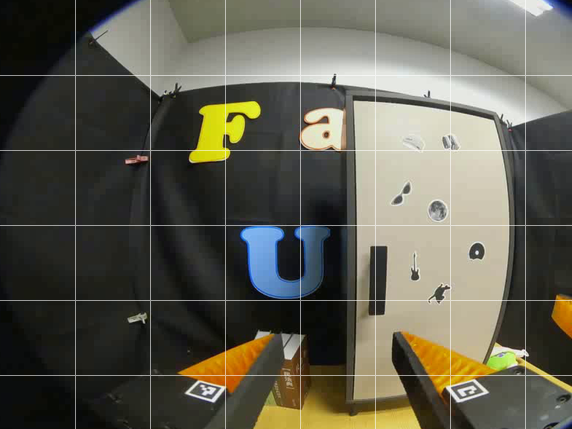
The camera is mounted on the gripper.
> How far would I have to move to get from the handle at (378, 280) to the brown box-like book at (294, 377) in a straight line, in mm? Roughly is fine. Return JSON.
{"answer_mm": 418}
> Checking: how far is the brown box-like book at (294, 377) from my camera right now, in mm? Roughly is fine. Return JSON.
{"answer_mm": 487}
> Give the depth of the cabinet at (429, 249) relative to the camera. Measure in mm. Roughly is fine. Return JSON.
{"answer_mm": 382}
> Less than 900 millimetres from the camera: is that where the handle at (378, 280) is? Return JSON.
{"answer": true}
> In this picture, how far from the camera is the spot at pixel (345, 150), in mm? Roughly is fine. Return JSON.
{"answer_mm": 441}
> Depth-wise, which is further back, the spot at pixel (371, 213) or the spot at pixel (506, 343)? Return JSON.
{"answer": "spot at pixel (506, 343)"}
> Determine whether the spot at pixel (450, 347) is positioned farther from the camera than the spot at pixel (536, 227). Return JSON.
{"answer": false}
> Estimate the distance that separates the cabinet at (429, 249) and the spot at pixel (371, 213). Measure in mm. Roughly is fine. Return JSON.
{"answer_mm": 144}
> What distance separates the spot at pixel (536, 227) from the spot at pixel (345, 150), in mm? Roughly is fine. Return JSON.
{"answer_mm": 1174}
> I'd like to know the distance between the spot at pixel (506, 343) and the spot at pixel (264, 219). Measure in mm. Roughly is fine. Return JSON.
{"answer_mm": 1447}
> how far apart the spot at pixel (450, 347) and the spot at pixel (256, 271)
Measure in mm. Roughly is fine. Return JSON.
{"answer_mm": 719}
